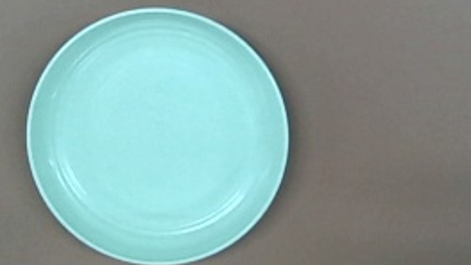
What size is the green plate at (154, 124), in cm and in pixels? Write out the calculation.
Physical size: about 19.8 cm
Opposite edges: (27, 136), (287, 136)
Size in pixels = 287 - 27 = 260 px
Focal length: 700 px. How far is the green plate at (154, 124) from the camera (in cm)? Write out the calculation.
Distance from the camera = focal length * physical size / size in pixels = 700 * 19.8 / 260 = 53.3 cm
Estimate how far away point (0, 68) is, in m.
0.55
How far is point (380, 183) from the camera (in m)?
0.55
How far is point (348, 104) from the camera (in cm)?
54.7
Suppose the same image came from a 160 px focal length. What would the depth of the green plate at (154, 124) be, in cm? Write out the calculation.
Distance from the camera = focal length * physical size / size in pixels = 160 * 19.8 / 260 = 12.2 cm
